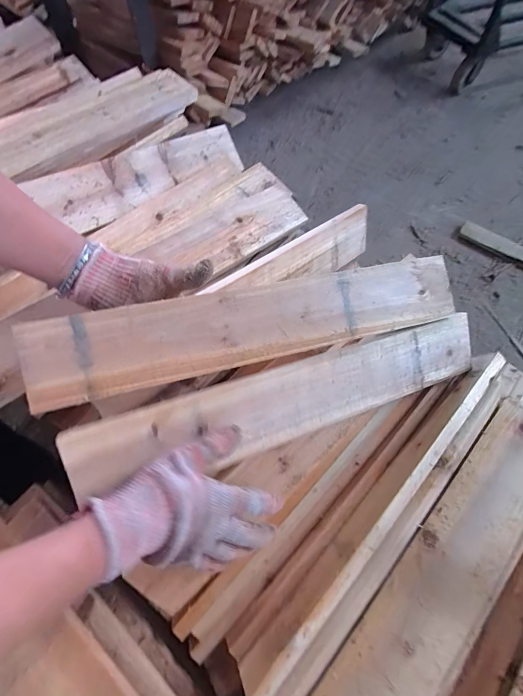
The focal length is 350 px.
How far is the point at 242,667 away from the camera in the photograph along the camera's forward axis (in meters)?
0.36

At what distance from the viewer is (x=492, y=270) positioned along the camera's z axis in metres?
1.01

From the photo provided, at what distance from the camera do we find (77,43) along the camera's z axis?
1075 millimetres

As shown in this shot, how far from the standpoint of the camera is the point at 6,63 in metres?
0.81

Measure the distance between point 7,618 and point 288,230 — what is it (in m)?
0.56

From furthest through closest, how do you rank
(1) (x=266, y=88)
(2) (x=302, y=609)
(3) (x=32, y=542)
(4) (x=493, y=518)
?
(1) (x=266, y=88) > (4) (x=493, y=518) > (2) (x=302, y=609) > (3) (x=32, y=542)

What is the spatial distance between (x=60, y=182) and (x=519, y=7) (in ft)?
6.97

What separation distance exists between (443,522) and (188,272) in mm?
418

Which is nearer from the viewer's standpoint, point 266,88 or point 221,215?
point 221,215

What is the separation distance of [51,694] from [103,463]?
23.2 cm

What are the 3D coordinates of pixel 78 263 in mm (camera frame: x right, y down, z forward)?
(-189, -87, 364)

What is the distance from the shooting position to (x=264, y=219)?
0.58 metres

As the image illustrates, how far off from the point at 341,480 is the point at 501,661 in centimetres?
24.2

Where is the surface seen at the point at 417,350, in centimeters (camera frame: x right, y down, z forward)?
(20.1, 0.3, 45.7)

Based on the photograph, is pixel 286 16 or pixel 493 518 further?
pixel 286 16

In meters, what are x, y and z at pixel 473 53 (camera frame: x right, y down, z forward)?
(0.636, -0.884, 1.060)

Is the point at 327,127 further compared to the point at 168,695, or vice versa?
the point at 327,127

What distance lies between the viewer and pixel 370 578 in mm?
386

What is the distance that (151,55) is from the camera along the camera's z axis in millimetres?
887

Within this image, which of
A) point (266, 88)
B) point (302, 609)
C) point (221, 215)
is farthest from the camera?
point (266, 88)

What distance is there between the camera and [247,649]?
1.243ft

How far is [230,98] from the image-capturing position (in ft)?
3.44

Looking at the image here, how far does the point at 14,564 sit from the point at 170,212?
1.600 ft
